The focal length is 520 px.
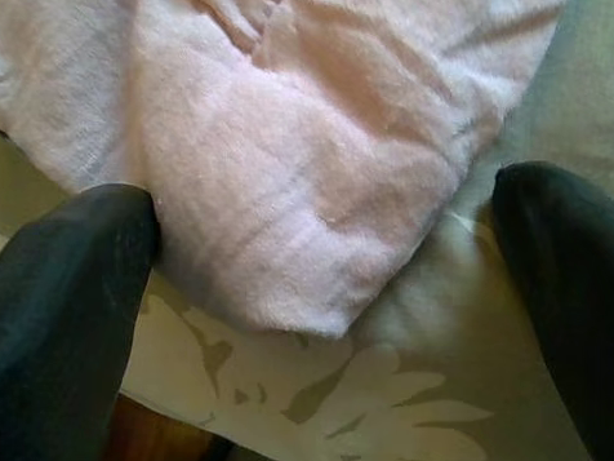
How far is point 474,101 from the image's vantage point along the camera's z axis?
8.3cm

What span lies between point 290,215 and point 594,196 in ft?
0.15

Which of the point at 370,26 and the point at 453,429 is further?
the point at 453,429

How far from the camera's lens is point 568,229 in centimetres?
7.4

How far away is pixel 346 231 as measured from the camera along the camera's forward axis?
8.3 cm

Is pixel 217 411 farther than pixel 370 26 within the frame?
Yes

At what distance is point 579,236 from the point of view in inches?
2.81

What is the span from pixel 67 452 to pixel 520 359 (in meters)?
0.08

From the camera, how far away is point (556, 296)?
0.08 meters

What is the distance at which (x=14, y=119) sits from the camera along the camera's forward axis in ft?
0.31

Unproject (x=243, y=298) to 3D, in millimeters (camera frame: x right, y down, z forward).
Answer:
(-11, 12, 88)

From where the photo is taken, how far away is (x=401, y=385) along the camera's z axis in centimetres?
11.1

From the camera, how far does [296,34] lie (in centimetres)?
8.5

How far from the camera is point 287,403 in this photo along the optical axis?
0.13 m

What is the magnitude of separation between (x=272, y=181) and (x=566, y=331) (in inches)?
1.98

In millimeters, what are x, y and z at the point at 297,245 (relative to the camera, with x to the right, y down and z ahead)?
(-1, 2, 84)

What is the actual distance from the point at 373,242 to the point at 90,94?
5.9cm

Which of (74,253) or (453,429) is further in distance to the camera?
(453,429)

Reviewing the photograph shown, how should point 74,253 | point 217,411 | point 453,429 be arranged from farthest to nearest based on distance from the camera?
point 217,411 > point 453,429 > point 74,253

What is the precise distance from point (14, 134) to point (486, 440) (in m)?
0.11

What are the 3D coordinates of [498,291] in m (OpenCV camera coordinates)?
(0.037, 0.011, 0.096)

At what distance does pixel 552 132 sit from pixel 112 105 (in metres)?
0.08

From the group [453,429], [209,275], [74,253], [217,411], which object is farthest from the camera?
[217,411]
